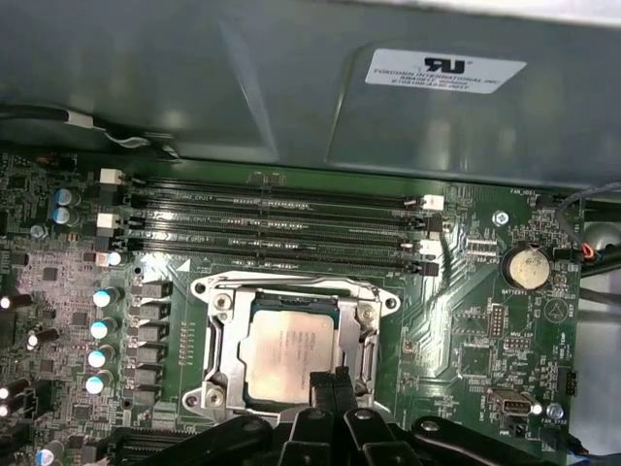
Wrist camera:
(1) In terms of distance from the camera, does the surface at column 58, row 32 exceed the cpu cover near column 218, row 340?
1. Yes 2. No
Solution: 2
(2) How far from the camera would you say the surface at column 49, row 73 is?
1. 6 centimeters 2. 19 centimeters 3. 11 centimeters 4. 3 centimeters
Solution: 3
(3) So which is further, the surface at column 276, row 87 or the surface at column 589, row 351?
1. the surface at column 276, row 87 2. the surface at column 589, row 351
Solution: 2
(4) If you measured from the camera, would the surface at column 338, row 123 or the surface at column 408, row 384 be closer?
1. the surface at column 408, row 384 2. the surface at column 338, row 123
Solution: 2
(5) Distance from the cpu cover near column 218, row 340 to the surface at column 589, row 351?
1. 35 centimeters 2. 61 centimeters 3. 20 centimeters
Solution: 3
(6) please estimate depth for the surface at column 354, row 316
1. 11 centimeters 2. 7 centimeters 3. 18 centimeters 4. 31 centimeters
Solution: 3
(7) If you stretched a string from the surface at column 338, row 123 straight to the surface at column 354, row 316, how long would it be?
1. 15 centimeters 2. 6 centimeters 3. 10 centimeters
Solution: 3
